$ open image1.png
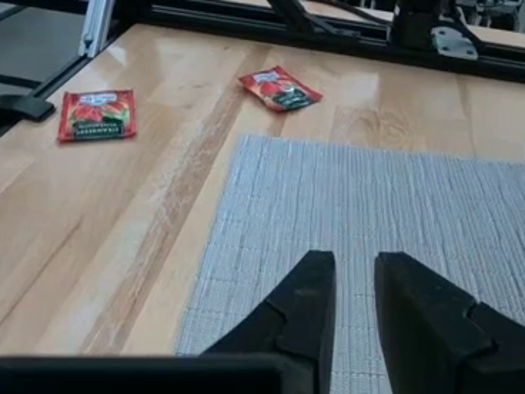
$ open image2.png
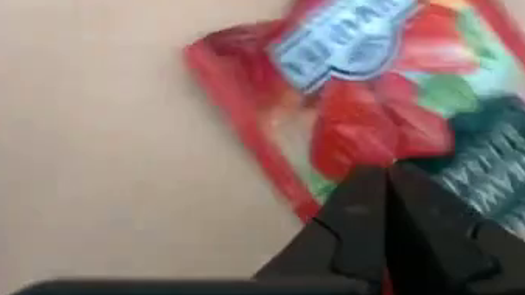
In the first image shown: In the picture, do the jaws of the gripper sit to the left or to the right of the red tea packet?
right
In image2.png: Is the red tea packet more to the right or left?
right
